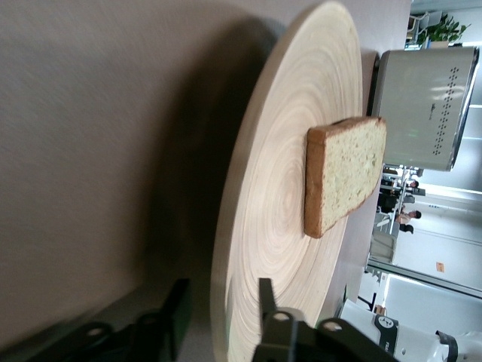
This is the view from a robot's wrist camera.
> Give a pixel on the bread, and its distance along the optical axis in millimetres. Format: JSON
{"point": [343, 173], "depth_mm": 289}
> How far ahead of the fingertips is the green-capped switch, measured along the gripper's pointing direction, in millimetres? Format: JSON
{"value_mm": null}
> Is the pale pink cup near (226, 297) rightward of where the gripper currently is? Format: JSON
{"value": null}
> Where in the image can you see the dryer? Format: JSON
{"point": null}
